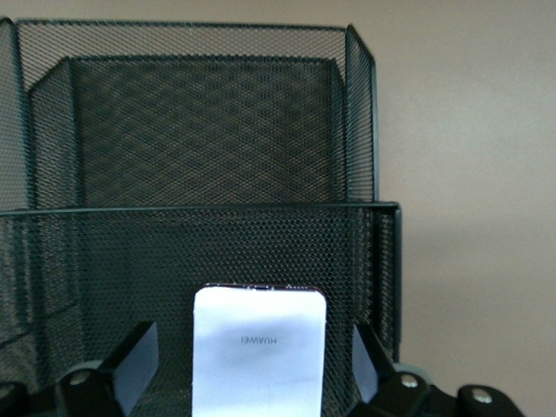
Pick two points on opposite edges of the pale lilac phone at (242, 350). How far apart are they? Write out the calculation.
Physical size ≈ 7.3 cm
Edges: (193, 350), (324, 352)
Size in pixels = √((324 - 193)² + (352 - 350)²) = 131 px
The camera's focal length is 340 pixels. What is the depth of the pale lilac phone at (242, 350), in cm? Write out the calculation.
Depth = focal length × physical size / size in pixels = 340 × 7.3 / 131 = 18.9 cm
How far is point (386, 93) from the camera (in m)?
0.328
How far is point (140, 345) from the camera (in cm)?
13.1
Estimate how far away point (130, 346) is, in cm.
12.6
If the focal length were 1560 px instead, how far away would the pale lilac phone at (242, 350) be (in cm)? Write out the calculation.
Depth = focal length × physical size / size in pixels = 1560 × 7.3 / 131 = 86.9 cm
